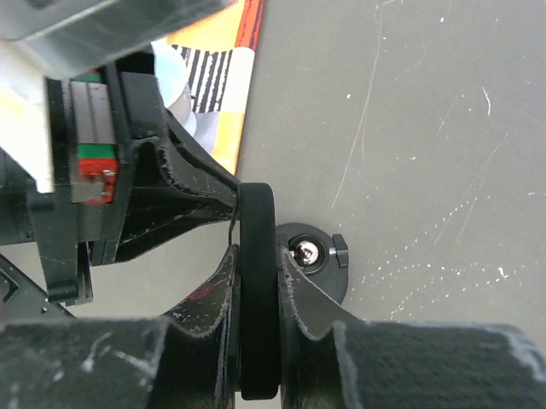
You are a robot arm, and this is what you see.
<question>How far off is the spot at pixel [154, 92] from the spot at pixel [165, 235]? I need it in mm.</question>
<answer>96 millimetres</answer>
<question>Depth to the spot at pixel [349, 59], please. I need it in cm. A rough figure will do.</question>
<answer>44 centimetres</answer>
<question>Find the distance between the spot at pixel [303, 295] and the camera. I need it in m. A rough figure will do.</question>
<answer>0.10 metres</answer>
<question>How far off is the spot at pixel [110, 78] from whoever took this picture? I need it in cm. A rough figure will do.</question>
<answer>9 centimetres</answer>
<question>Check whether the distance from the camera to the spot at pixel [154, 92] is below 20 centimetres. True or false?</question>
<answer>True</answer>
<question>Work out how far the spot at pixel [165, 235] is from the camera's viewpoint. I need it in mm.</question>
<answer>173 millimetres</answer>
